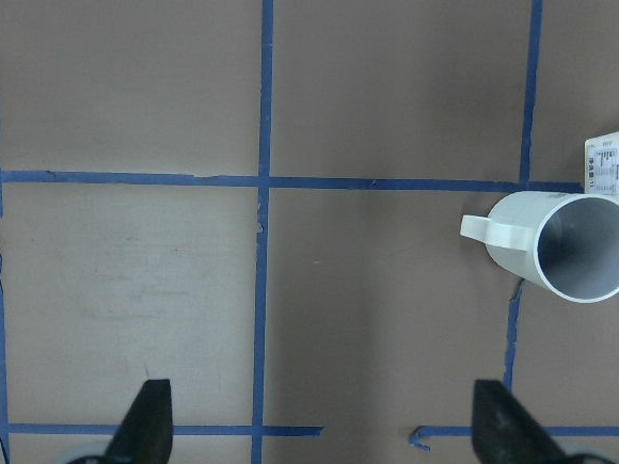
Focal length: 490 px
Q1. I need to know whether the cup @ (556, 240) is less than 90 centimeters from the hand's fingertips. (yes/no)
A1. Yes

